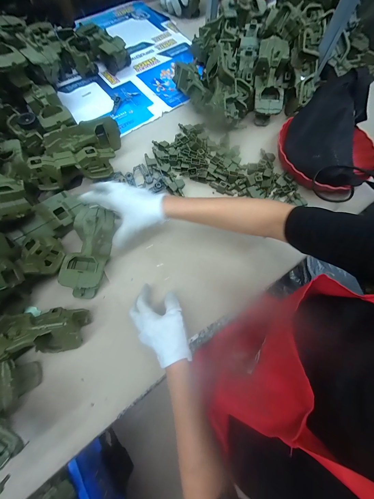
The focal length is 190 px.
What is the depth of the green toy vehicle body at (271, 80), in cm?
53.8
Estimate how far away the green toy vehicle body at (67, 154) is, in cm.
48.1
